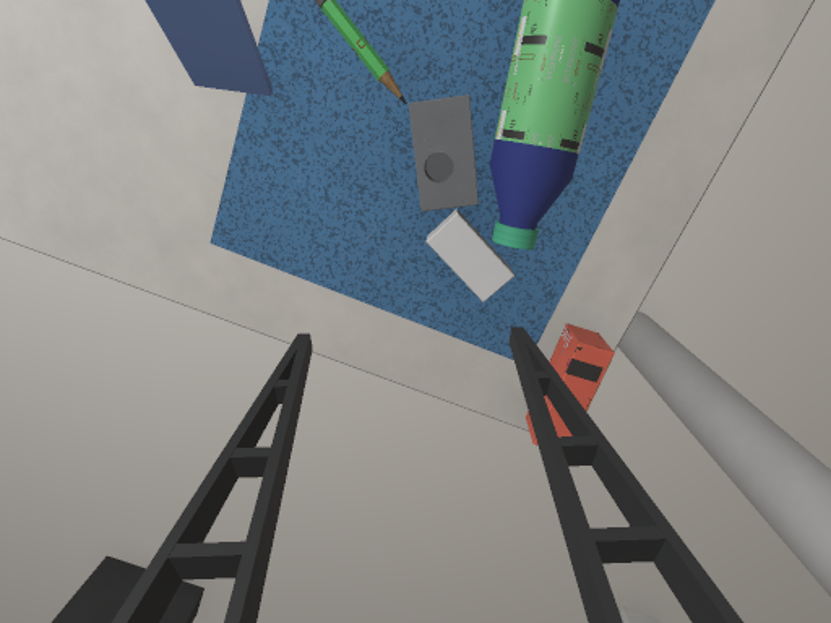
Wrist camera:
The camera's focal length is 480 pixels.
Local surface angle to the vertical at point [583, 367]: 90 deg
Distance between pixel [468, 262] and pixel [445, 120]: 10 centimeters
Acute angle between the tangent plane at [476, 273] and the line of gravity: 90 deg
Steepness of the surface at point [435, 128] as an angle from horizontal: 0 deg
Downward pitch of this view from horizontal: 71 deg
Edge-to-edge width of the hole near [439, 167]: 2 centimeters
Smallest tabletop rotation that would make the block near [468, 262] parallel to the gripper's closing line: 48 deg
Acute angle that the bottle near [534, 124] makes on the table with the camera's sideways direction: 80 deg
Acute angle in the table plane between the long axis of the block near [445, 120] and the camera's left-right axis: 83 deg
